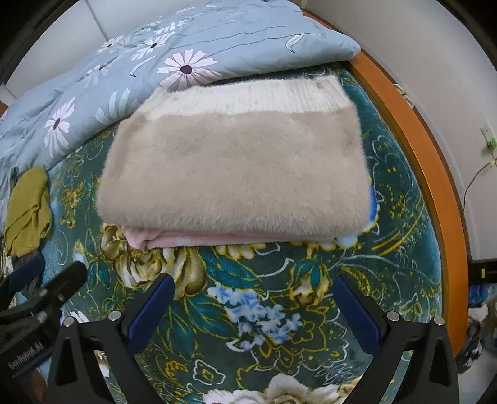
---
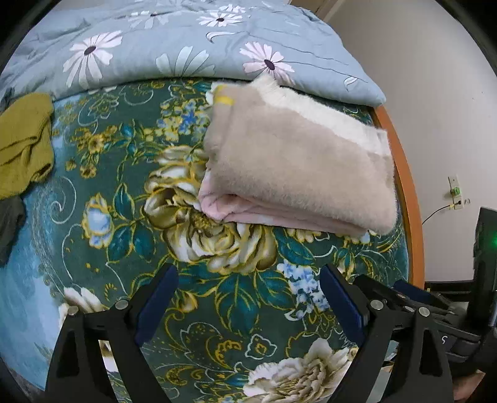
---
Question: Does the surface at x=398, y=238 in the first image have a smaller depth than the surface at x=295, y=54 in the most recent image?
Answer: Yes

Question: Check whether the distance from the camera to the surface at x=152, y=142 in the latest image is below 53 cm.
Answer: Yes

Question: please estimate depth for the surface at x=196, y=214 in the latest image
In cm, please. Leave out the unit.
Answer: 29.0

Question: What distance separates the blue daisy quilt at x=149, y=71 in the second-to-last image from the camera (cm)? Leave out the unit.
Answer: 27.3

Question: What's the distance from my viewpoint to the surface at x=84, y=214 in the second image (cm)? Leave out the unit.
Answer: 24.1

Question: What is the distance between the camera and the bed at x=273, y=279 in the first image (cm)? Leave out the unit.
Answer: 23.8

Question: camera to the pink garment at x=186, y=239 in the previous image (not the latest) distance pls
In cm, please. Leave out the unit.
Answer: 23.5

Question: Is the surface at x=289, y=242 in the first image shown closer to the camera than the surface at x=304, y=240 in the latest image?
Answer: Yes

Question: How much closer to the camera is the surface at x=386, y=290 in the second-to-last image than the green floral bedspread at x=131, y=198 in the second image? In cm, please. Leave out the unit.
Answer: 4.5

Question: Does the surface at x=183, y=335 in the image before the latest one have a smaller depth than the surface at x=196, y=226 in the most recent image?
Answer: Yes

